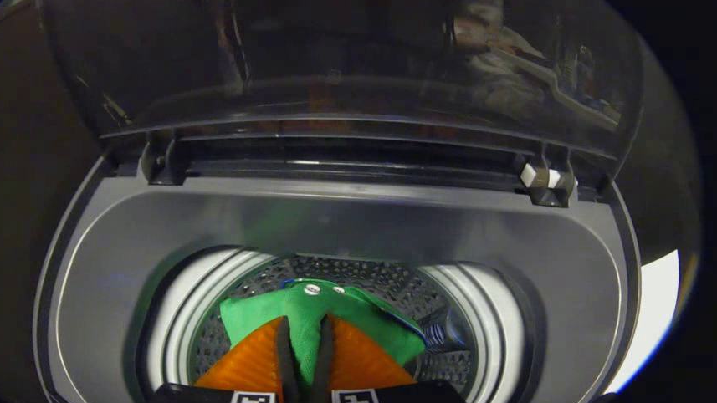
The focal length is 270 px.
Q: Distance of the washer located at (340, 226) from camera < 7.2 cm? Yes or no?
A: no
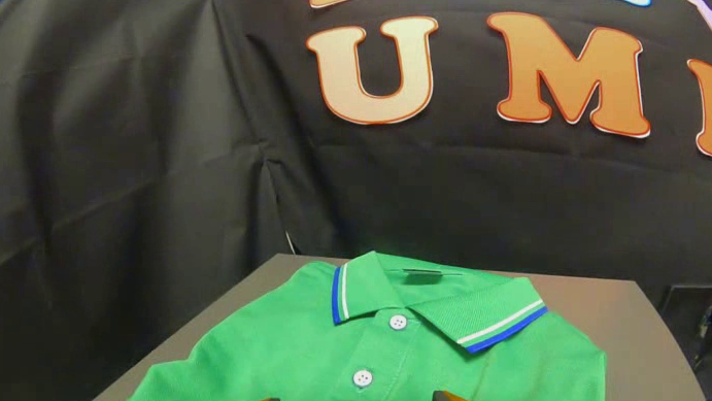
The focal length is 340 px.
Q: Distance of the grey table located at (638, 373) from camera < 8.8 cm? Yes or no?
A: no
